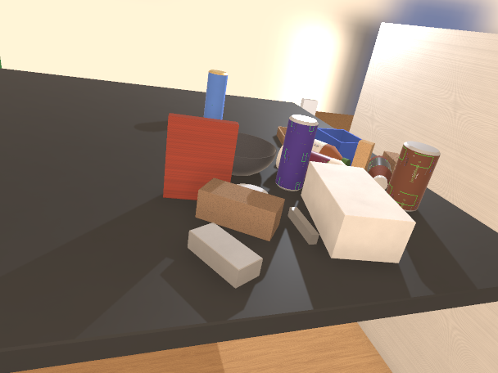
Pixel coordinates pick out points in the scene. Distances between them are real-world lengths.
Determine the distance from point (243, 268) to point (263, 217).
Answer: 10.7 centimeters
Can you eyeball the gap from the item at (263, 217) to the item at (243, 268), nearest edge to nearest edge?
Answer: 3.7 centimeters
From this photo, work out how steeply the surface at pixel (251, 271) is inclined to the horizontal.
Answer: 90°
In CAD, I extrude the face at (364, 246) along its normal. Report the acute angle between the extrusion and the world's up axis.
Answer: 90°
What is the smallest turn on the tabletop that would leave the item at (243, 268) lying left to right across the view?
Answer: 46°
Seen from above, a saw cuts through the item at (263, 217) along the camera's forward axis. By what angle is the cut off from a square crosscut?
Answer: 19°
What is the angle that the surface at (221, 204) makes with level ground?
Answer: 90°
